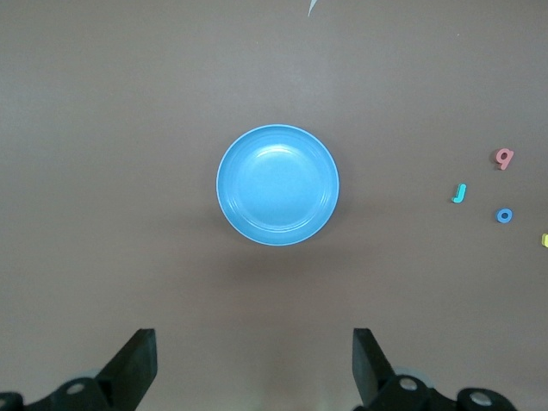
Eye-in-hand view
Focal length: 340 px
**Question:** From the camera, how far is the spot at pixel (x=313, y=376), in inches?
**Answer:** 24.9 in.

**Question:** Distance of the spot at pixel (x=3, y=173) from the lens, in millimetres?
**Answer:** 569 mm.

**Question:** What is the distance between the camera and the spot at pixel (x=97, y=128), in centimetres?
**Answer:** 55.0 cm.

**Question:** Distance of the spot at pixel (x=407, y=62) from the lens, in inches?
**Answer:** 20.4 in.

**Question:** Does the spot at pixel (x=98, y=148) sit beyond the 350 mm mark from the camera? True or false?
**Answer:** True.

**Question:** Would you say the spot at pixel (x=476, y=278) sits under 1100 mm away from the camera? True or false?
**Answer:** True.

